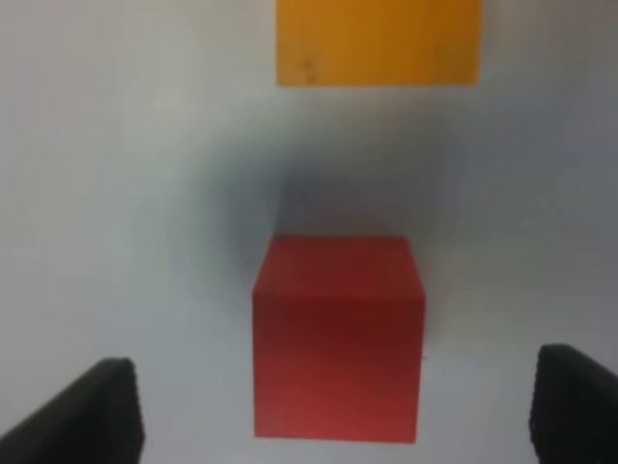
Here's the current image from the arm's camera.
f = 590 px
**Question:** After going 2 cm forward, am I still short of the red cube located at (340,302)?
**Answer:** No.

